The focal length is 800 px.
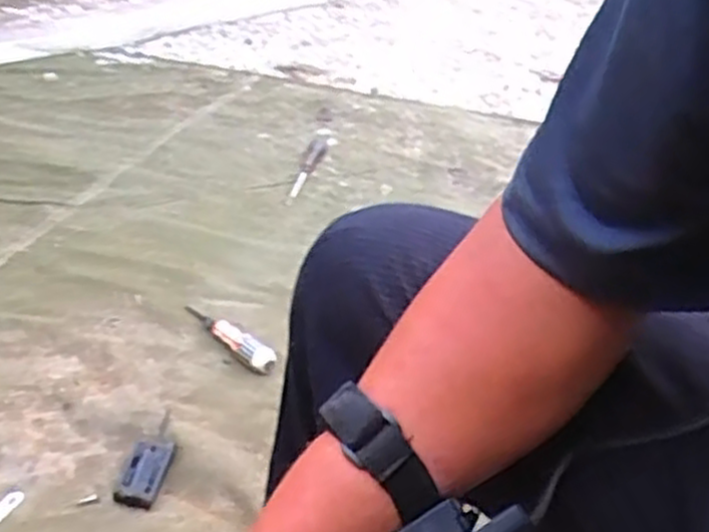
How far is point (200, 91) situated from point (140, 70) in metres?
0.171

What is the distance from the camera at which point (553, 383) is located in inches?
14.64

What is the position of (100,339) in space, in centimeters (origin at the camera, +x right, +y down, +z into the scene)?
(-34.9, 10.1, 110.3)

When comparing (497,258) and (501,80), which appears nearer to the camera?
(497,258)

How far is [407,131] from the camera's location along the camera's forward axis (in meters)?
1.637

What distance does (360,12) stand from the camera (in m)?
2.205

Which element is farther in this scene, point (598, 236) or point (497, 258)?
point (497, 258)

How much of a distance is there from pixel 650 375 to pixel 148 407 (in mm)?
720

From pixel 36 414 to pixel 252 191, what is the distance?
621mm

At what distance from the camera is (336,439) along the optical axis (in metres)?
0.367

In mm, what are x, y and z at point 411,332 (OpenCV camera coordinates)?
(27, 32, 387)

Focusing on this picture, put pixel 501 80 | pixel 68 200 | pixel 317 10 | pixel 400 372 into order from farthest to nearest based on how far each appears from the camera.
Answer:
1. pixel 317 10
2. pixel 501 80
3. pixel 68 200
4. pixel 400 372

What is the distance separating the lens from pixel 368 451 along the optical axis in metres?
0.361

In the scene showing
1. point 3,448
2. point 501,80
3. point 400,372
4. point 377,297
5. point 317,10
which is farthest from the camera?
point 317,10

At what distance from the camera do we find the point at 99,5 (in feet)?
7.672

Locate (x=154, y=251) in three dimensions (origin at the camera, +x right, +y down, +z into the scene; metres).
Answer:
(-0.316, -0.023, 1.271)

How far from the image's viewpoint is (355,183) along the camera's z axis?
4.925 feet

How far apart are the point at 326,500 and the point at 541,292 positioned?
5.26 inches

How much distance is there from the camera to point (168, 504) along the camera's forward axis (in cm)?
89.7

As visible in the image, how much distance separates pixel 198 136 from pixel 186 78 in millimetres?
345

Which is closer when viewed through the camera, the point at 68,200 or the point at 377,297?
the point at 377,297

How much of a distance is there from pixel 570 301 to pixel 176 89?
1.615 m

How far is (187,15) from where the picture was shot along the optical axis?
2.202m
